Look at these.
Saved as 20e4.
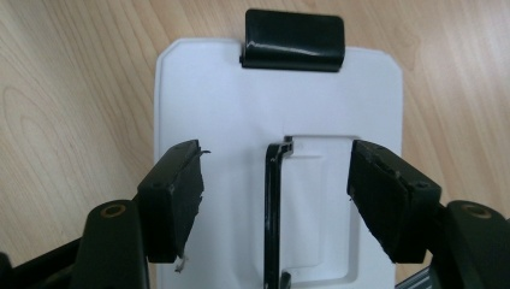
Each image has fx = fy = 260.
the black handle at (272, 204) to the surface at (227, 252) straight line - 0.055 meters
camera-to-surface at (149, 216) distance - 0.070 meters
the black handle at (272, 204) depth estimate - 0.149 meters
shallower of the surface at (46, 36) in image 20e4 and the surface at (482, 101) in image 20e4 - The surface at (46, 36) in image 20e4
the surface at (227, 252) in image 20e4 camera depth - 0.176 meters
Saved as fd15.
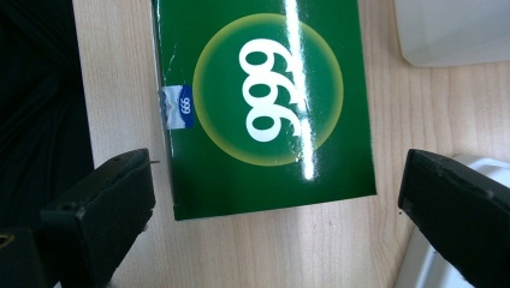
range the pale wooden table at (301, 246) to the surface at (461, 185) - 0.121 meters
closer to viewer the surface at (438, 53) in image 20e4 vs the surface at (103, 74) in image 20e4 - The surface at (103, 74) in image 20e4
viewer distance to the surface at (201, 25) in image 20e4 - 0.191 meters
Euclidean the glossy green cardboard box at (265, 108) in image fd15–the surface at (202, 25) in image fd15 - 0.036 meters
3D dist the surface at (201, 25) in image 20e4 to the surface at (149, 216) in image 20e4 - 0.162 meters
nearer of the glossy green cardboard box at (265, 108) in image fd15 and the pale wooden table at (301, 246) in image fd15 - The glossy green cardboard box
